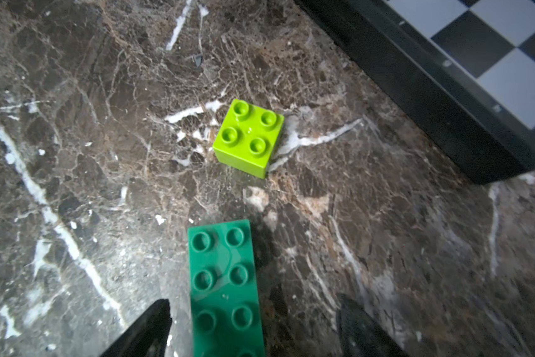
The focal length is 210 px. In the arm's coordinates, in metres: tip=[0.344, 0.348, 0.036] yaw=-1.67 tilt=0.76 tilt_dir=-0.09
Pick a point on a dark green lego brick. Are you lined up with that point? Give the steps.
Dark green lego brick: pixel (226, 315)
Going straight down, the gripper lands at: (253, 306)
Gap right in the picture: about -0.012 m
Gap up in the picture: about -0.003 m
Picture right, in the arm's axes = (cos(yaw), sin(yaw)) = (cos(-1.67), sin(-1.67)) = (-0.099, -0.995)
Picture up, in the arm's axes = (-sin(yaw), cos(yaw)) = (0.995, -0.099)
Move = gap right * picture right + gap up * picture up = -0.012 * (-0.099, -0.995) + (-0.003) * (0.995, -0.099) = (-0.002, 0.012) m
Target = tip + move = (0.344, 0.348) + (-0.002, 0.012) = (0.342, 0.360) m
Distance to move = sqrt((-0.002)^2 + 0.012^2) = 0.012 m
Lined up (within 0.02 m)? 0.012 < 0.02, so yes
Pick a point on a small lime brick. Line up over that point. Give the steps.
Small lime brick: pixel (251, 127)
Going straight down, the gripper lands at: (253, 306)
Gap right in the picture: about -0.001 m
Gap up in the picture: about 0.084 m
Picture right, in the arm's axes = (cos(yaw), sin(yaw)) = (cos(-1.67), sin(-1.67)) = (-0.099, -0.995)
Picture up, in the arm's axes = (-sin(yaw), cos(yaw)) = (0.995, -0.099)
Move = gap right * picture right + gap up * picture up = -0.001 * (-0.099, -0.995) + 0.084 * (0.995, -0.099) = (0.084, -0.007) m
Target = tip + move = (0.344, 0.348) + (0.084, -0.007) = (0.428, 0.341) m
Distance to move = sqrt(0.084^2 + (-0.007)^2) = 0.084 m
Lined up before the move (within 0.02 m)? 0.084 >= 0.02, so no
